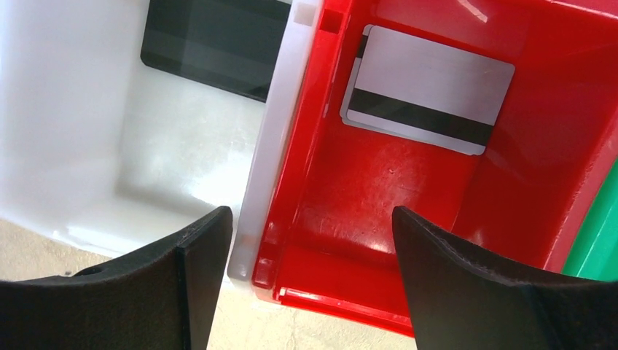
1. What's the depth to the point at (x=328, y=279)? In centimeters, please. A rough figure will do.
18cm
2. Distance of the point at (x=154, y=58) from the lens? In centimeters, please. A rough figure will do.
19cm
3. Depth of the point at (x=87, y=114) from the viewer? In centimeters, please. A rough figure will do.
16cm
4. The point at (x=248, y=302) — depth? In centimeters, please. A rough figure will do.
22cm
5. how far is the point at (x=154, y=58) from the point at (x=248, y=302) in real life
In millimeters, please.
170mm
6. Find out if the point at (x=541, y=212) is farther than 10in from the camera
No
